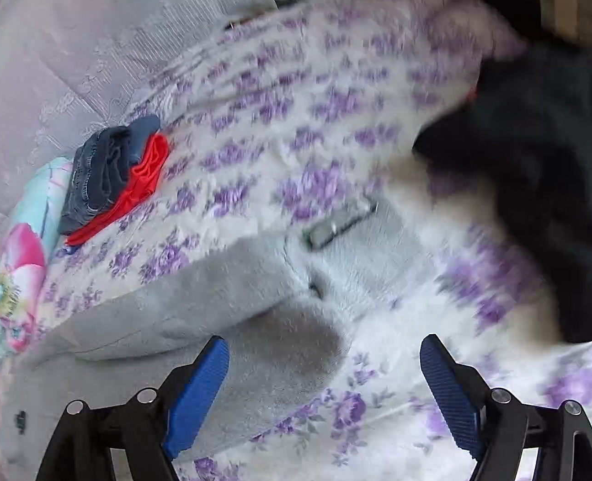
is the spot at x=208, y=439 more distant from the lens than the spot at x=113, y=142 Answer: Nope.
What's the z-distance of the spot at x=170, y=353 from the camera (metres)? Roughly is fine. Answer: 0.19 meters.
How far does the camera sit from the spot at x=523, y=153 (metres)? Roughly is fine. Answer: 0.14 meters.
